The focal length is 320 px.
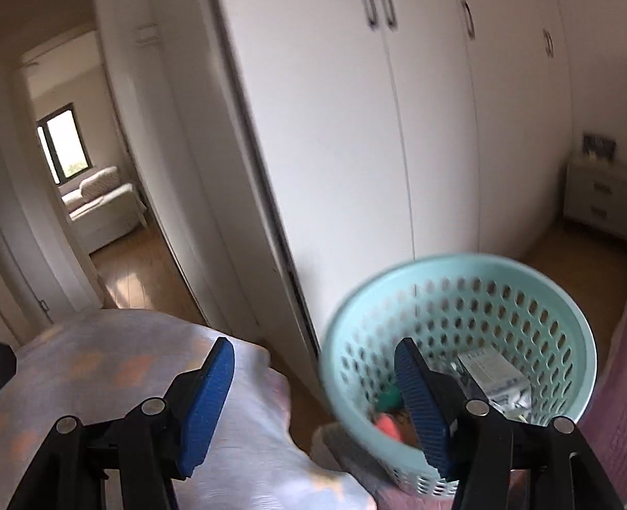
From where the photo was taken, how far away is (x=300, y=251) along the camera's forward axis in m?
0.630

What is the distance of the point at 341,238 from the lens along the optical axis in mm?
684

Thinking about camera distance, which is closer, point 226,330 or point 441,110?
point 441,110

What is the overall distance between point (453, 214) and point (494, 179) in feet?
0.942

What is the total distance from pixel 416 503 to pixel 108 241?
3.817m

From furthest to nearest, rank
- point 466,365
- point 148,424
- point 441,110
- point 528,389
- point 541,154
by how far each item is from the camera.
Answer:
1. point 541,154
2. point 441,110
3. point 466,365
4. point 528,389
5. point 148,424

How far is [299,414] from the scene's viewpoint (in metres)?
0.983

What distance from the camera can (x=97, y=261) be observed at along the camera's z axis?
286.4 centimetres

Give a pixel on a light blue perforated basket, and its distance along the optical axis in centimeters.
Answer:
[445, 263], 37.0 centimeters

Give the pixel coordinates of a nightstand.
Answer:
(600, 196)

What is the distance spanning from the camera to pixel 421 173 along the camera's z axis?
77.6 cm

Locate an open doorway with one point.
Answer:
(76, 166)

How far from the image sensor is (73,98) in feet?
10.645

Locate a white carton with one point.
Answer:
(497, 376)

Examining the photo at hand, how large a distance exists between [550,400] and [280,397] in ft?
0.981

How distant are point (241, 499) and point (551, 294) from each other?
35.4 centimetres

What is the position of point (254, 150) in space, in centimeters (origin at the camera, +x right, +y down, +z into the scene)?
(-10.5, -18.4, 53.3)

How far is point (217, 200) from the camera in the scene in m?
0.939

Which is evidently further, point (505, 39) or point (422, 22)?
point (505, 39)

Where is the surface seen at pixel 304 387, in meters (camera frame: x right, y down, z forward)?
(-0.033, 0.473, 1.065)

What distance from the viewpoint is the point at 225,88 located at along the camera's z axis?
0.489m
